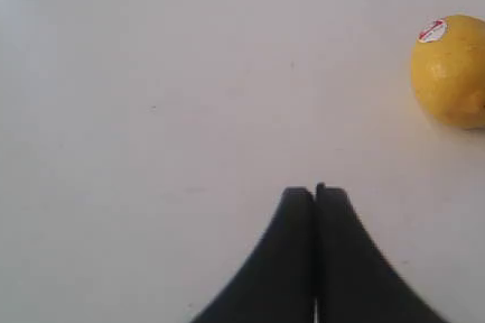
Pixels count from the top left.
**Range to the red-and-white sticker at [436, 29] in millimeters? Just the number.**
286

**how far r the fingers from the lemon at [463, 66]
Give it in millimeters. Just the number.**
169

**sideways offset the red-and-white sticker at [436, 29] vs gripper
Give it in millimeters.**
right by 66

